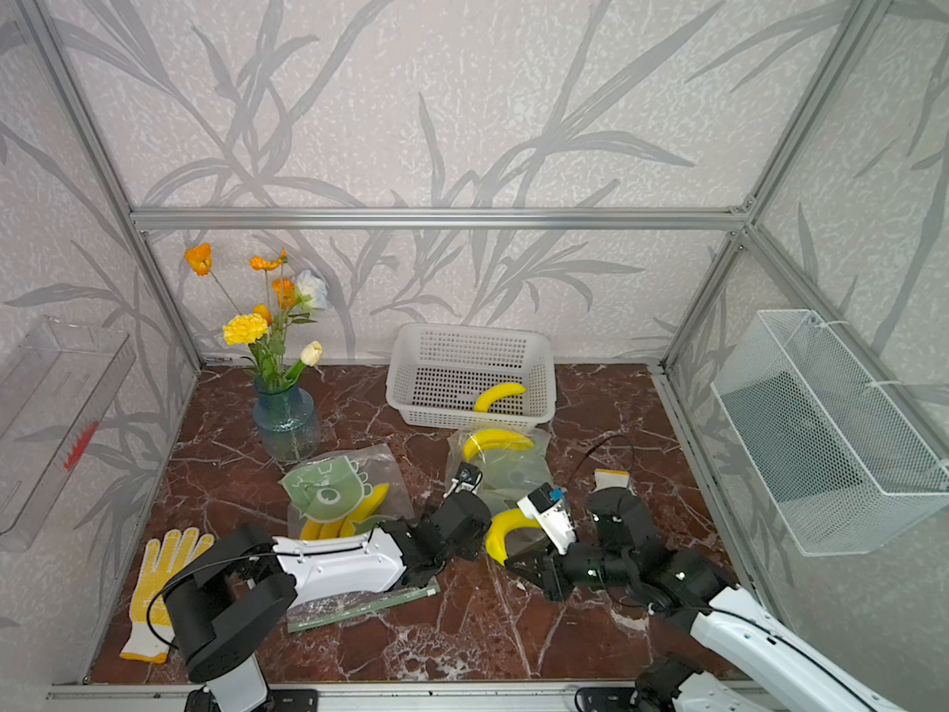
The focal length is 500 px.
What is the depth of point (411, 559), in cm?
61.4
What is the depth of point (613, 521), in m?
0.597
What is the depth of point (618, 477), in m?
1.023
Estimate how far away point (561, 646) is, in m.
0.822
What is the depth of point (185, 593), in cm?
47.6
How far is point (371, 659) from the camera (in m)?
0.809
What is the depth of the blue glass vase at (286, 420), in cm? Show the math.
Edge pixels: (254, 420), (317, 420)
Physical size ≈ 12.1 cm
Size in the image = 317 - 254 = 63 px
Depth = focal length · physical size / size in the image = 500 · 12.1 / 63 = 96.0 cm
